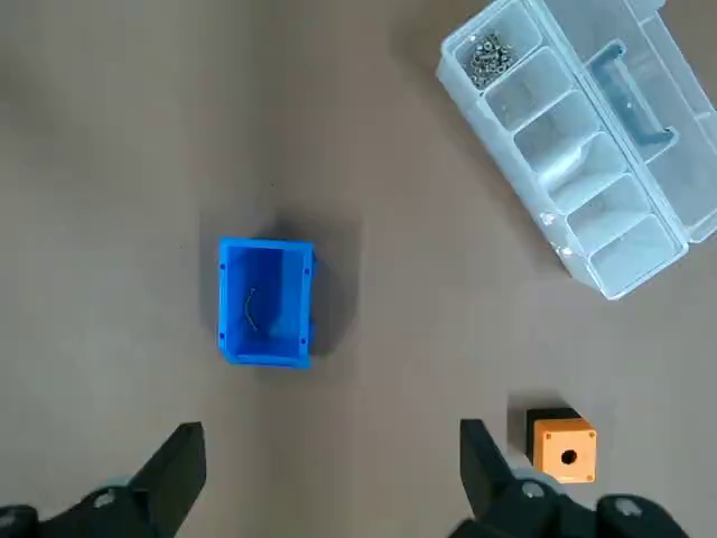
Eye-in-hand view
Question: Please identify which of the blue storage box located at (266, 302) and the spot at pixel (224, 259) is nearest the camera. Answer in a sentence.
Answer: Of the two, the blue storage box located at (266, 302) and the spot at pixel (224, 259), the one nearest the camera is the spot at pixel (224, 259).

Question: Of the two, the spot at pixel (605, 291) and the spot at pixel (520, 389), which is closest to the camera? Answer in a sentence.
Answer: Of the spot at pixel (605, 291) and the spot at pixel (520, 389), the lower depth value goes to the spot at pixel (605, 291).

Question: Measure the straight-line distance from the blue storage box located at (266, 302) to the spot at pixel (520, 389). Answer in a sentence.
Answer: Measured point to point, the blue storage box located at (266, 302) and the spot at pixel (520, 389) are 38.7cm apart.

Question: From the camera, how far is the spot at pixel (76, 295)? Answer in a sentence.
Answer: The spot at pixel (76, 295) appears at a camera distance of 61.8cm.

Question: In this picture, how far from the camera is the spot at pixel (66, 287)? Tell me briefly.
Answer: The spot at pixel (66, 287) is at a depth of 61.6cm.

